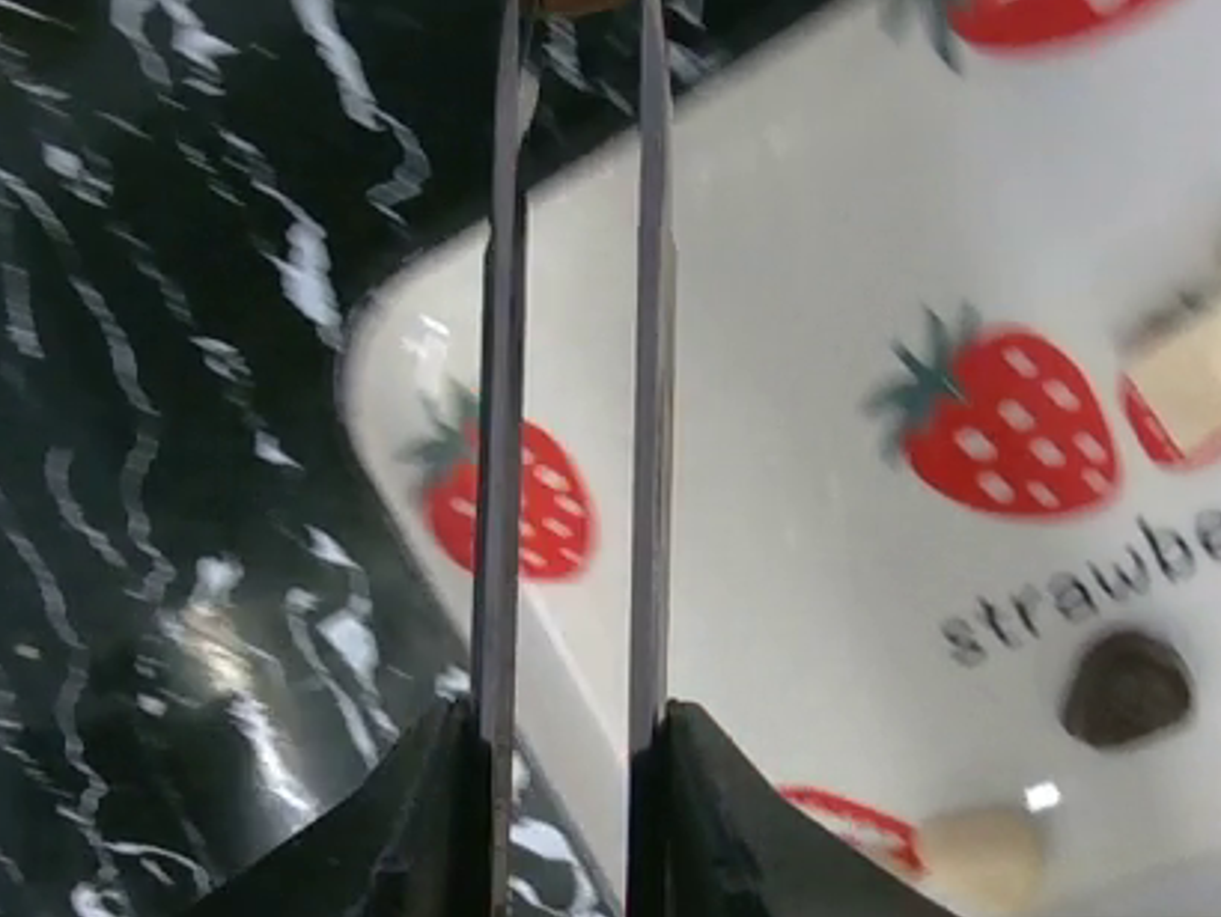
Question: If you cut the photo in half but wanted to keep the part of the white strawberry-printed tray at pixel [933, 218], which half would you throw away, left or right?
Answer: Left.

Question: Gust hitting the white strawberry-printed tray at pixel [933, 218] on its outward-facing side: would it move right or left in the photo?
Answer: Left.

